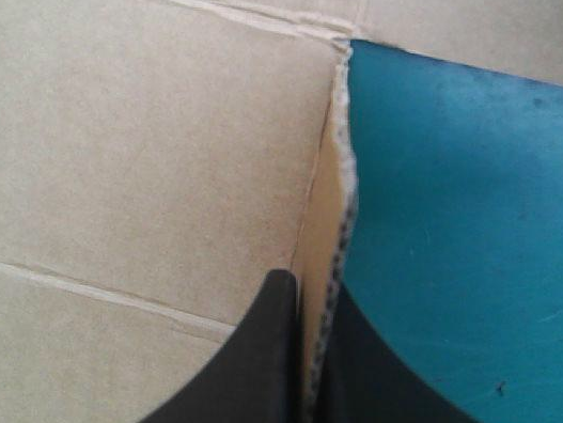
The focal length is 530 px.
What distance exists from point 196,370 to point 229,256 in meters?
0.046

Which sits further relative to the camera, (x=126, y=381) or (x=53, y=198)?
(x=126, y=381)

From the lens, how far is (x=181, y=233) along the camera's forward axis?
6.76 inches

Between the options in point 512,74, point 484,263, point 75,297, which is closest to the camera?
point 512,74

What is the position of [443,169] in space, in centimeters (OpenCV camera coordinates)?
(4.6, -1.2, 15.0)

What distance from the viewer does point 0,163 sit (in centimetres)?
17.3

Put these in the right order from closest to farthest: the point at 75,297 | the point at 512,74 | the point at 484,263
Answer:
the point at 512,74, the point at 484,263, the point at 75,297

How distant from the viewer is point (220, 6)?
14.2cm

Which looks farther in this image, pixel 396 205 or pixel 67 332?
pixel 67 332

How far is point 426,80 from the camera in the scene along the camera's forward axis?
0.141 metres

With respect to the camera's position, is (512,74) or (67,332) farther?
(67,332)

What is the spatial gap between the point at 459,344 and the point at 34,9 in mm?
164

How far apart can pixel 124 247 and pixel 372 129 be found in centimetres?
9.0

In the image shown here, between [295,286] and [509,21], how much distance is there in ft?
0.286

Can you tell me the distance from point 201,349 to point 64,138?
8.3 cm

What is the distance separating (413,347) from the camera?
0.173 metres

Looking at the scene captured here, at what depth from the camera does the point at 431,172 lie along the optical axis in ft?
0.494

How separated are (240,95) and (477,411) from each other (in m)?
0.127

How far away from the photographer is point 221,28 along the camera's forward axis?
0.145 metres

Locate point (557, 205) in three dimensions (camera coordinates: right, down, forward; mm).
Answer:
(78, -2, 148)

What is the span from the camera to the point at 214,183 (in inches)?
6.42

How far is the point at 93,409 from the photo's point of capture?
204 millimetres

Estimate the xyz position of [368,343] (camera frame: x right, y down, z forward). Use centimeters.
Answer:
(1.4, 2.2, 8.9)
